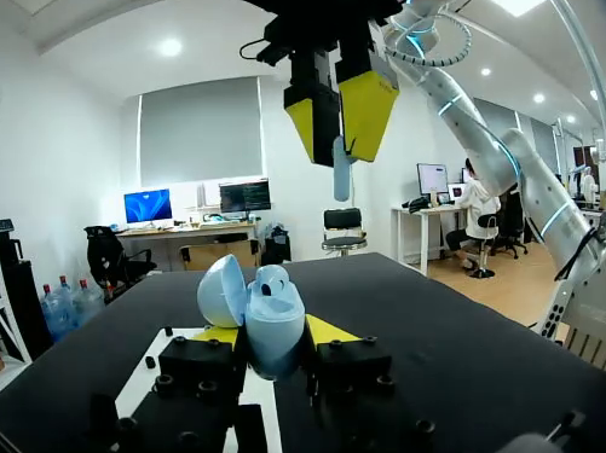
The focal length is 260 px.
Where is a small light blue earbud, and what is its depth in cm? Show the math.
Position in the image: (342, 174)
Edge pixels: (342, 135), (342, 202)
Apparent size = 202 − 135 = 67 px
Real size ≈ 3.1 cm
Distance = focal length × real size / apparent size = 260 × 3.1 / 67 = 12.0 cm
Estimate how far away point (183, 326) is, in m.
0.36
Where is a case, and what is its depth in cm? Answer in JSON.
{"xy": [273, 318], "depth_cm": 8.8}
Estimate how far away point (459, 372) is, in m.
0.17
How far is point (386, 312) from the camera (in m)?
0.35
